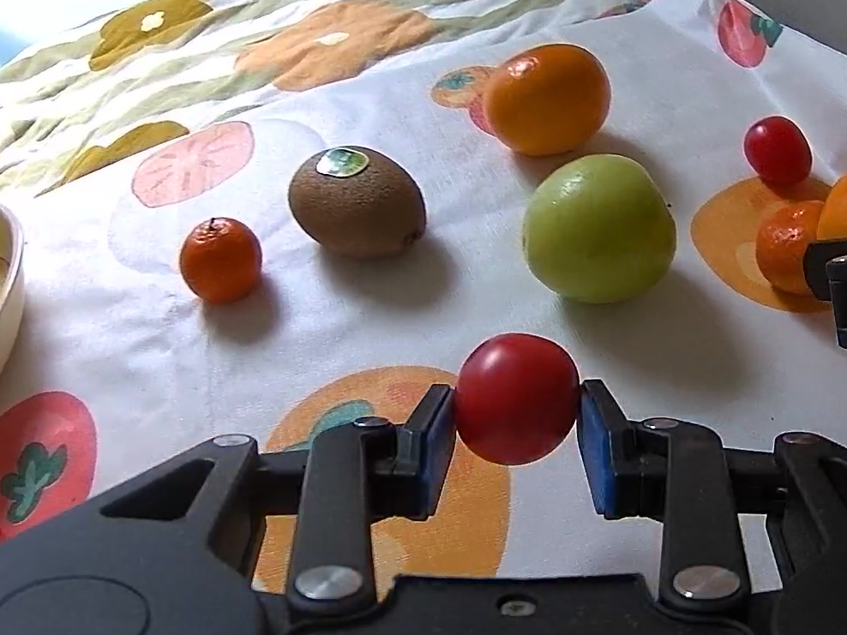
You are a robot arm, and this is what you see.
**Question:** Jaw opening for the green apple at (597, 222) in metres? Round it. Use a full sentence.
**Answer:** To grasp the green apple at (597, 222), the gripper must open about 0.05 meters.

**Question:** Now determine: the green apple at (597, 222) or the cherry tomato at (517, 392), which is farther from the camera? Use a full sentence.
**Answer:** Of the green apple at (597, 222) and the cherry tomato at (517, 392), the camera is farther from the green apple.

